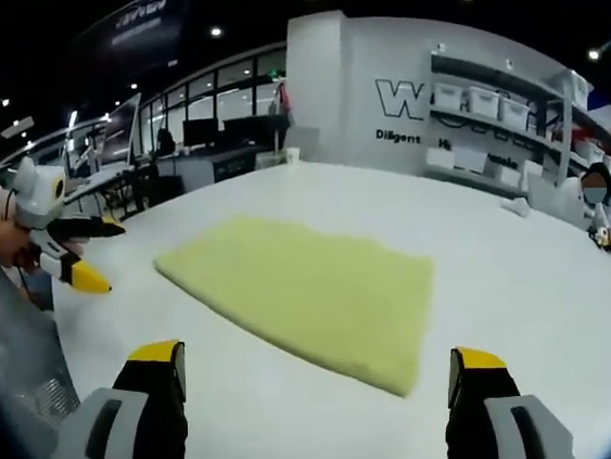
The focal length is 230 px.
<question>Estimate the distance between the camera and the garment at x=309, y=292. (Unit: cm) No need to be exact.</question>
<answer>26 cm</answer>
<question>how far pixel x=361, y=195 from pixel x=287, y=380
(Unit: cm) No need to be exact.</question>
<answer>54 cm</answer>
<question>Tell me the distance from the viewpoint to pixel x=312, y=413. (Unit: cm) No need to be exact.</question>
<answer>13 cm</answer>
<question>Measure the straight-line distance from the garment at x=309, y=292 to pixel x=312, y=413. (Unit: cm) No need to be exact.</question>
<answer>14 cm</answer>
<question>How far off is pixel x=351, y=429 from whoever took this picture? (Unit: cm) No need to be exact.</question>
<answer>11 cm</answer>
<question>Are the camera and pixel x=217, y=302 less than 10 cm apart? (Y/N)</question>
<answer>N</answer>
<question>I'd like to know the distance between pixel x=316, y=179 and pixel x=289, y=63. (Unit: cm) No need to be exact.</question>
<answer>241 cm</answer>
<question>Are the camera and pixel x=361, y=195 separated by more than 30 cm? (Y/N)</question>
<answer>Y</answer>
